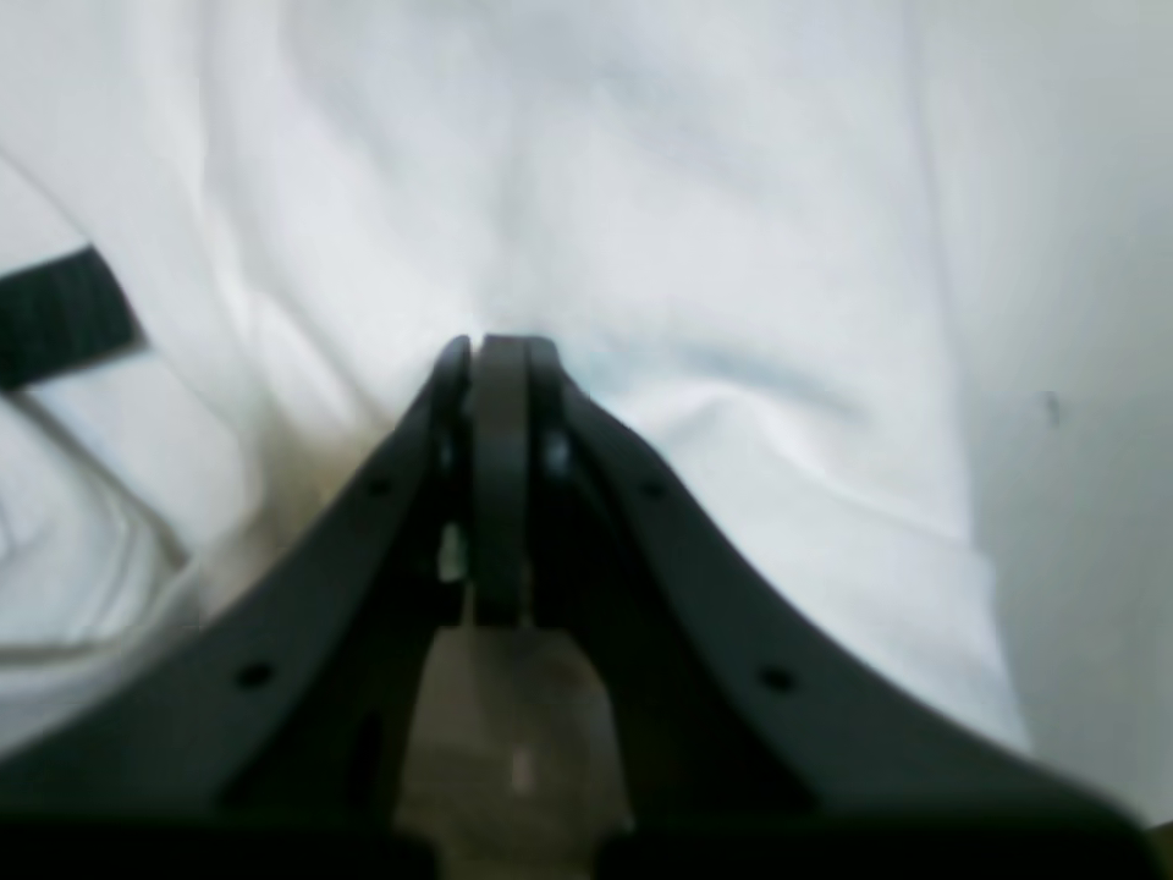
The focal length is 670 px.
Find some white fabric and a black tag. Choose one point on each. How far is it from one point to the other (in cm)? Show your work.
White fabric: pixel (657, 219), depth ~ 13.2 cm
Black tag: pixel (17, 315), depth ~ 14.9 cm
Difference across the image ~ 14.1 cm
Depth difference = 14.9 - 13.2 = 1.7 cm
Distance = sqrt(difference across the image**2 + depth difference**2) = sqrt(14.1**2 + 1.7**2) = 14.2 cm
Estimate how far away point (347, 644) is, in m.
0.06
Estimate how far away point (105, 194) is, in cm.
14.9
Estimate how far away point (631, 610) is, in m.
0.08
